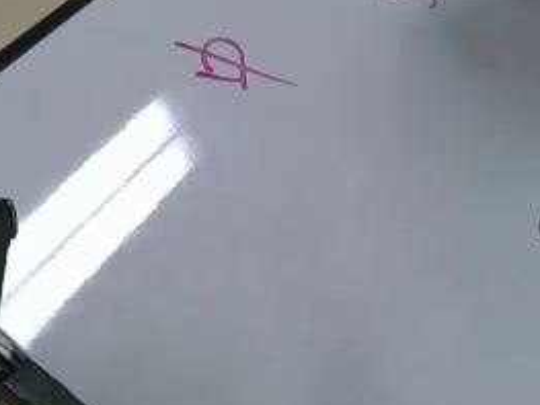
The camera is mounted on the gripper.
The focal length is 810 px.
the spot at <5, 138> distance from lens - 201 mm.
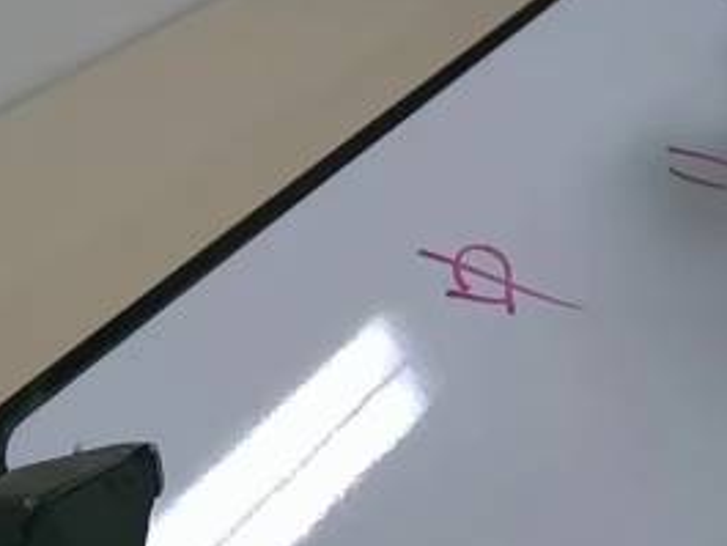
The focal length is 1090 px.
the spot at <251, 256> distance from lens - 236 mm.
